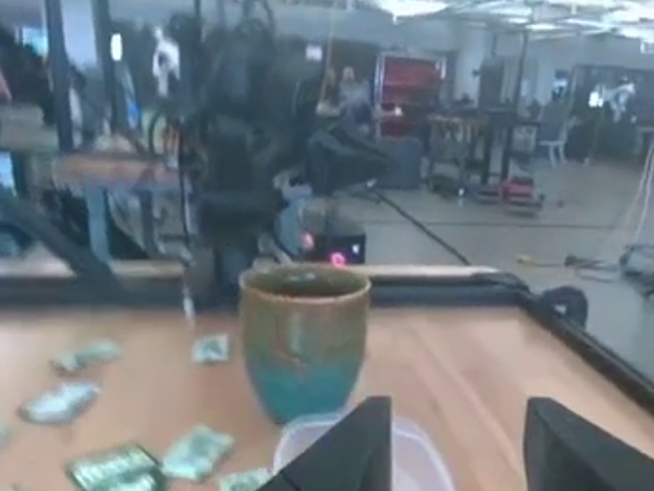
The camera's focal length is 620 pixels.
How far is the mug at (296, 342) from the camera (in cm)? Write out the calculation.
Actual size ≈ 8.9 cm
Edges: (243, 342), (366, 342)
Apparent size = 366 - 243 = 123 px
Depth = focal length * actual size / apparent size = 620 * 8.9 / 123 = 44.9 cm
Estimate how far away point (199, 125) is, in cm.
63.6
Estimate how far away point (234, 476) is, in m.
0.419
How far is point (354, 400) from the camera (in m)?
0.538
